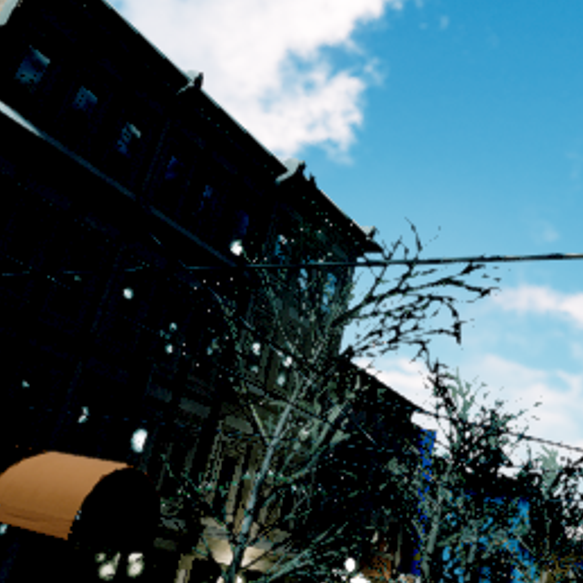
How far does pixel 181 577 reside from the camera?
20203 millimetres

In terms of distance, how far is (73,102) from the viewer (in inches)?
679

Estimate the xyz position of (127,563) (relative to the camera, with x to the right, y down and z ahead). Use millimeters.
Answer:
(-3837, 6096, 19257)

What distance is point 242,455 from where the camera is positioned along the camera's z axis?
22.1m

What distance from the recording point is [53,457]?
14591 mm

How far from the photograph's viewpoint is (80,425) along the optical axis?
706 inches

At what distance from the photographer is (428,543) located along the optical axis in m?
24.1

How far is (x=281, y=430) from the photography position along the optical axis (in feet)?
57.3

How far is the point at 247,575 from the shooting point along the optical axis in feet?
73.9

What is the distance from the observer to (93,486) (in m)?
13.1
